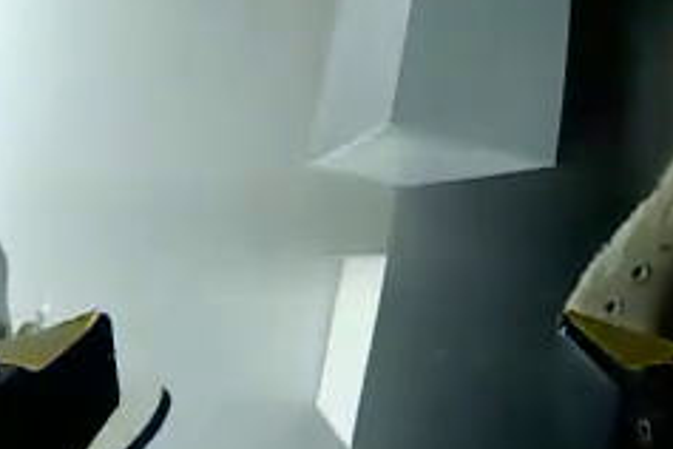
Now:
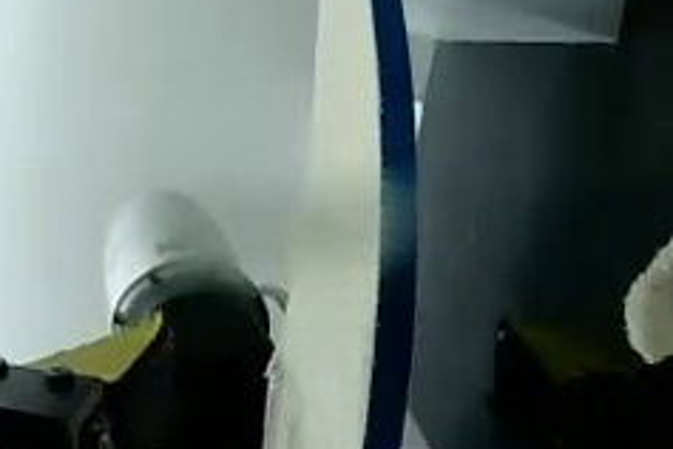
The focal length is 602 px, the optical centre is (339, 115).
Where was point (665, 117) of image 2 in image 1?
[595, 217]
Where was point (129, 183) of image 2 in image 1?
hidden
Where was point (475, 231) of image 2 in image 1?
[442, 346]
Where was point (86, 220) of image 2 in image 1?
hidden
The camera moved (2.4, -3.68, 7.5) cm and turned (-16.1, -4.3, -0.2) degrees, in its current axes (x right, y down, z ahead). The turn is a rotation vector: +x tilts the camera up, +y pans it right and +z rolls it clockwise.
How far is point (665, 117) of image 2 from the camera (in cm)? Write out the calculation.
In image 1: (595, 217)
Lens distortion: too large to triangulate
Depth: about 29.4 cm
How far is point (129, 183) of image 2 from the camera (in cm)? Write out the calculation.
In image 1: hidden, so can't triangulate
Depth: about 154.2 cm
